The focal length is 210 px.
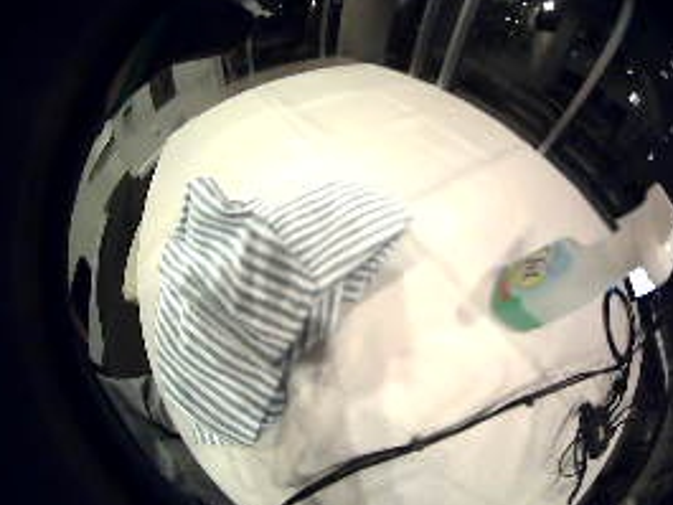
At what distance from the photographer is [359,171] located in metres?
0.314

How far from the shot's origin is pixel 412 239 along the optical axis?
23.8 centimetres

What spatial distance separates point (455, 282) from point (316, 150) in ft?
1.035

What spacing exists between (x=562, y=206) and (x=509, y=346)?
321 mm

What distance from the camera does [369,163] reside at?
0.323 m

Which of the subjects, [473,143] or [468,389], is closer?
[468,389]

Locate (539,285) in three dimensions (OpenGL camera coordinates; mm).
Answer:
(173, -33, -118)

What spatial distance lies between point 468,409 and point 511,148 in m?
0.539

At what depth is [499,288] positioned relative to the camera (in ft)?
0.575

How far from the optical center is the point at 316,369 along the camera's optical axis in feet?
0.607

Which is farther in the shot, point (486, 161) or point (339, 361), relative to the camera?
point (486, 161)

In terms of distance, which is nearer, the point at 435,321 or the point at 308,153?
the point at 435,321

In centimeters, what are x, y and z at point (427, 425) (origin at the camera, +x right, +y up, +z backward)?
(7.0, -16.3, -13.5)

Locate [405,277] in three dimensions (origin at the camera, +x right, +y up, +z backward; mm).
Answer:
(73, -28, -216)

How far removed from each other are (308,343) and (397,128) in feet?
1.432

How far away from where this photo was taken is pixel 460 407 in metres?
0.135

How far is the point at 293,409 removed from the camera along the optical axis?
0.167 m

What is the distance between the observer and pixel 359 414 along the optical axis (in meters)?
0.156

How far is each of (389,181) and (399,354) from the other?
0.788 ft

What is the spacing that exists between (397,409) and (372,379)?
0.039m

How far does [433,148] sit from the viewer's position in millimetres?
339
